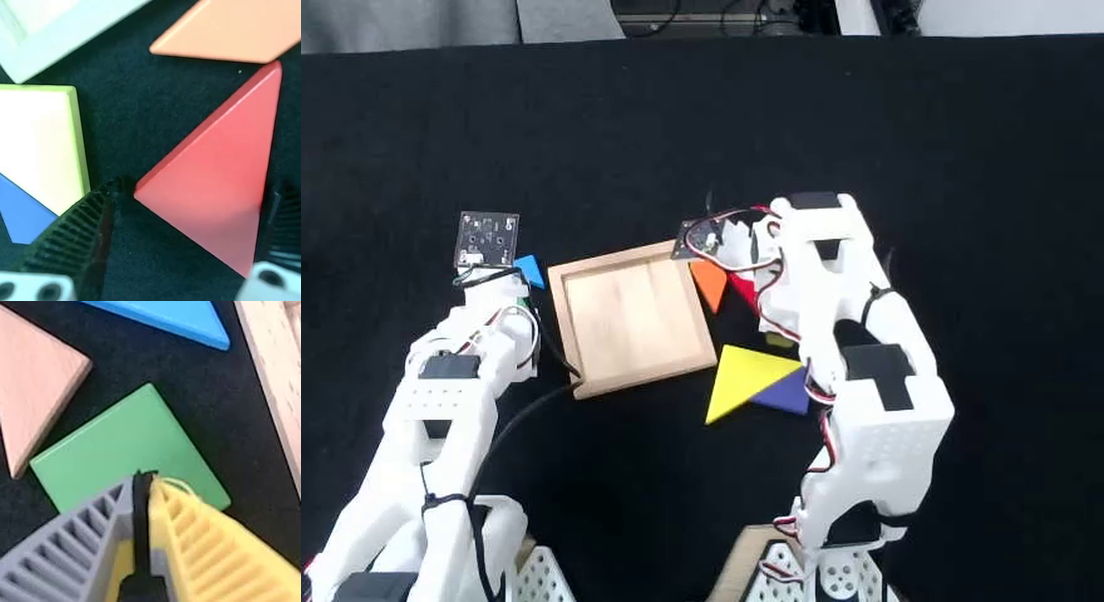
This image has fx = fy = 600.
<question>depth of the green square at (125, 452)
[mm]</question>
<answer>144 millimeters.</answer>
<question>How far off is pixel (279, 305) from whoever took this picture (mm)?</question>
<answer>146 millimeters.</answer>
<question>How far does pixel (73, 557) lie from the point of view of this shot (mm)?</question>
<answer>107 millimeters.</answer>
<question>Which sits closer to the camera, pixel (104, 577) or pixel (288, 560), in this frame?</question>
<answer>Pixel (104, 577).</answer>
<question>How far does the camera sit from pixel (203, 437) (mm)?</question>
<answer>152 millimeters.</answer>
<question>How far back from the lens is pixel (56, 389) (mm)?</question>
<answer>147 millimeters.</answer>
<question>From the camera, how far is pixel (240, 390) (mm)?</question>
<answer>152 millimeters.</answer>
